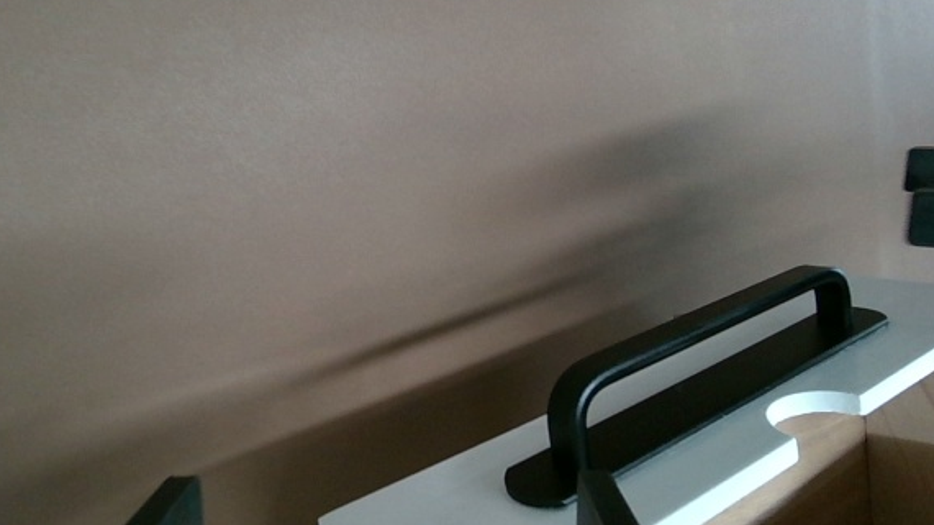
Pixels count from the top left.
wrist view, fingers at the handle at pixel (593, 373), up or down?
Up
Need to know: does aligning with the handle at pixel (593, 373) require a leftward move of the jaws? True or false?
False
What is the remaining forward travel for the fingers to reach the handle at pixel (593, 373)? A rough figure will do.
50 millimetres
